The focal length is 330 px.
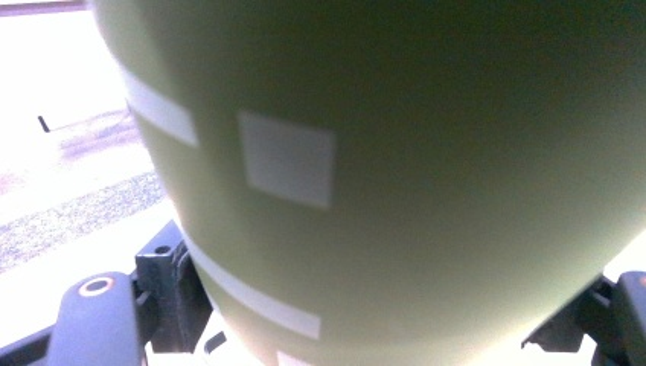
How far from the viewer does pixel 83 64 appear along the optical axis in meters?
1.34

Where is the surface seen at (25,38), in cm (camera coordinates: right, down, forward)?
(-104.7, -50.7, 115.6)

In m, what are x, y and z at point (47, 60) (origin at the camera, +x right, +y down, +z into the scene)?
(-1.040, -0.465, 1.239)

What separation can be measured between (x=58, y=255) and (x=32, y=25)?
129.7 cm

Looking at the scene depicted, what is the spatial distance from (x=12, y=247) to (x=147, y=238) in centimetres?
121.4

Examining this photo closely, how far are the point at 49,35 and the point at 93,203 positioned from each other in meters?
0.64

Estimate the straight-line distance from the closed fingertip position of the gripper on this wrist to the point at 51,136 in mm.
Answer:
2186

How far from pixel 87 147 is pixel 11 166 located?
0.30 meters

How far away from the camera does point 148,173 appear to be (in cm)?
152.5

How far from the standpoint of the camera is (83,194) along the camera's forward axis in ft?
4.54

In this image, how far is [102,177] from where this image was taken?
147.7 cm

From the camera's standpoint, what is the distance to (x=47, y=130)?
5.866 ft

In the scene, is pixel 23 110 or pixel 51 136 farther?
pixel 51 136

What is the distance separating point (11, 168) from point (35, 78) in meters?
0.53

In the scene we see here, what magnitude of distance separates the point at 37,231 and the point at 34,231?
0.01 m

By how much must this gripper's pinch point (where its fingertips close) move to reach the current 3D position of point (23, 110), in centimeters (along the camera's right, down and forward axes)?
(-117.5, -29.0, 116.4)

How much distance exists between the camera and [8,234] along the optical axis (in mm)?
1184

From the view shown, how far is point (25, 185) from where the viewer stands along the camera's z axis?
4.621 feet

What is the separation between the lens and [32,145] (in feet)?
5.42

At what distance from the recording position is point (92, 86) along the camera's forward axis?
1411mm

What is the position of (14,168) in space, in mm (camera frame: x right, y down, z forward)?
(-1404, -67, 1493)
